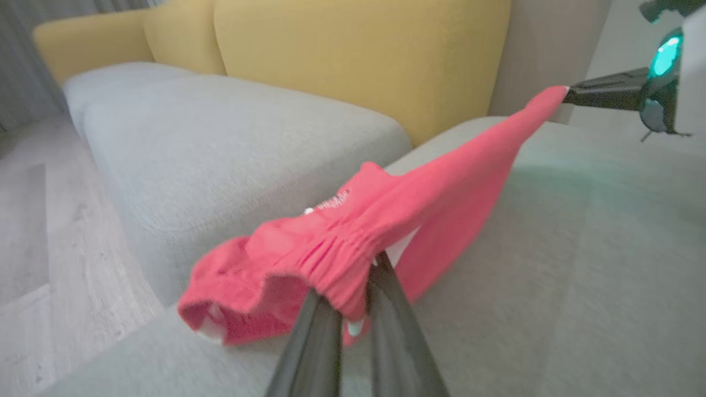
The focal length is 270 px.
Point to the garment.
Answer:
(408, 215)

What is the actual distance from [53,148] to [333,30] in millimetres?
1921

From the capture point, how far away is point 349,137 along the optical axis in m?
0.54

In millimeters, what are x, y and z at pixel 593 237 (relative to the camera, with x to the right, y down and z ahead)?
(211, 24, 231)

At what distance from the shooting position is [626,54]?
2.379ft

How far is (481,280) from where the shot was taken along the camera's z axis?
20.2 cm

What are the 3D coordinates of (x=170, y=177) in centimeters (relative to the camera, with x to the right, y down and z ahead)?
(-29.1, -5.3, 42.3)

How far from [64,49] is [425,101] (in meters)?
2.33

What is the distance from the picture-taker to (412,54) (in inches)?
23.08

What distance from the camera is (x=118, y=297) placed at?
670 mm

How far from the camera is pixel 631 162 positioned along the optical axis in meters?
0.35

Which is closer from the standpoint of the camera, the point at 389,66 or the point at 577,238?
the point at 577,238

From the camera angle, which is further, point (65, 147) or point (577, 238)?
point (65, 147)

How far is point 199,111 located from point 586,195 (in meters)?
0.75

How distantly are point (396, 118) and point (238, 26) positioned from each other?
79.5cm

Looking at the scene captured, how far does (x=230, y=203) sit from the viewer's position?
390 mm

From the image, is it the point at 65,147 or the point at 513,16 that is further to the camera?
the point at 65,147

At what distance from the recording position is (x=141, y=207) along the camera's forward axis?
394 mm
